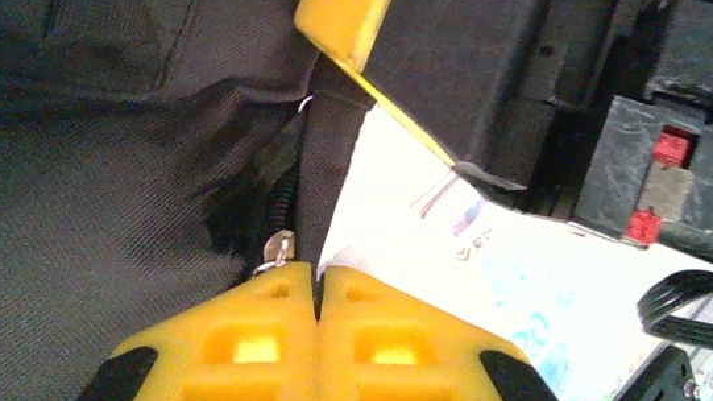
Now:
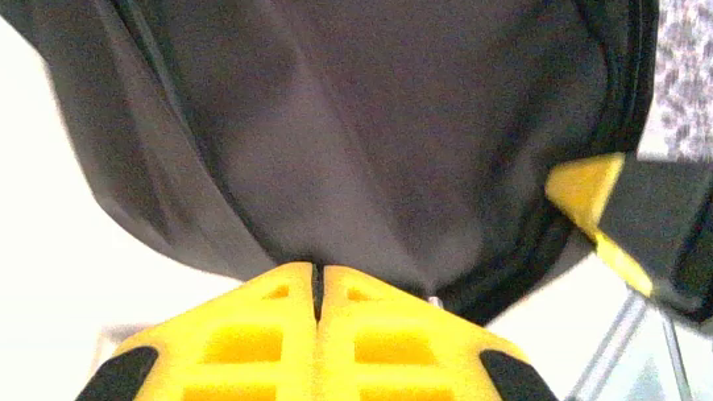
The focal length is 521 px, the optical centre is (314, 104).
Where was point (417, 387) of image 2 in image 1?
on the gripper
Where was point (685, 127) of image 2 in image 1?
out of view
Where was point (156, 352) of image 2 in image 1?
on the gripper
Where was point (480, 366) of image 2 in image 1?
on the gripper
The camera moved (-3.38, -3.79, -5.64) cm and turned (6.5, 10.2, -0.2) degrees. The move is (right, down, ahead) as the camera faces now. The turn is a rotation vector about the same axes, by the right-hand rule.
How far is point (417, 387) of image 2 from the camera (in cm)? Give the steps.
In image 1: it moves with the camera, so can't triangulate
Estimated depth ≈ 5.8 cm
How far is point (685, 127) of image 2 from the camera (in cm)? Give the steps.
In image 1: out of view, so can't triangulate
Estimated depth ≈ 51.0 cm
